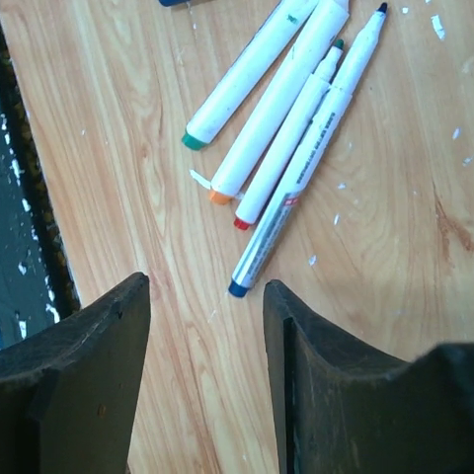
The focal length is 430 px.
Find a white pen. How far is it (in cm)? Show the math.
Position in the image: (274, 163)
Edge pixels: (239, 227), (341, 40)
Apparent size = √((341 - 239)² + (227 - 40)²) = 213 px
Physical size ≈ 8.5 cm
Depth = focal length × physical size / apparent size = 430 × 8.5 / 213 = 17.2 cm
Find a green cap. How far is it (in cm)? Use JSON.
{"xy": [190, 140], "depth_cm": 18.9}
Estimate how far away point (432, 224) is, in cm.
16.3
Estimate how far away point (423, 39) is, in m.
0.153
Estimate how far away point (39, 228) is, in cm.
26.2
